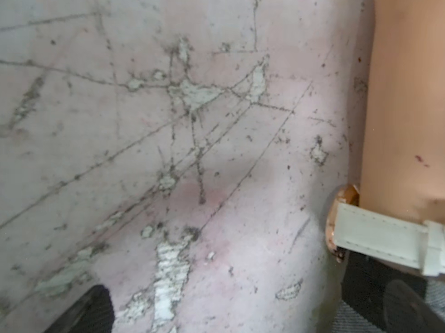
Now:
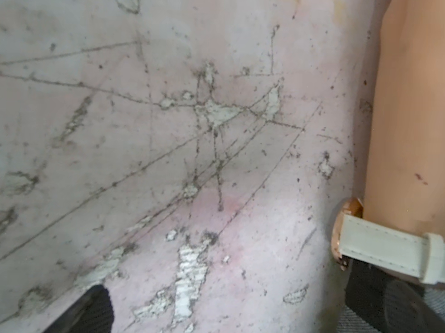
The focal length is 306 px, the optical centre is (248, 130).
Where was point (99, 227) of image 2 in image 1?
[61, 226]
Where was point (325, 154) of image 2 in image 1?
[317, 139]
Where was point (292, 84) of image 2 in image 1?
[279, 62]
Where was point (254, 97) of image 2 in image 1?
[236, 77]
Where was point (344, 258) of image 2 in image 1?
[339, 249]
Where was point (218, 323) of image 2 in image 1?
[205, 324]
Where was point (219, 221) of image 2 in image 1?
[201, 215]
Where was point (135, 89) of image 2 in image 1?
[96, 68]
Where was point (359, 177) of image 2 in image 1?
[354, 163]
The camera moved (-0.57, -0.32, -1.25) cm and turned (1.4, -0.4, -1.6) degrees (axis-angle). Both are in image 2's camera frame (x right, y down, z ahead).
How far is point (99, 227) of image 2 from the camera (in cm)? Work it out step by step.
Same point in image 1: (61, 226)
Lens distortion: small, but non-square pixels can throw off triangulation
Depth ≈ 10.5 cm
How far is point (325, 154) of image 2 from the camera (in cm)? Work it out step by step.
Same point in image 1: (317, 139)
Lens distortion: small
Corrected for the turn = (317, 139) rotated by (-1.4, 0.4, 1.6) degrees = (319, 148)
Disparity in x = 319 − 325 = -6 px, too small to triangulate
Depth ≈ 15.2 cm
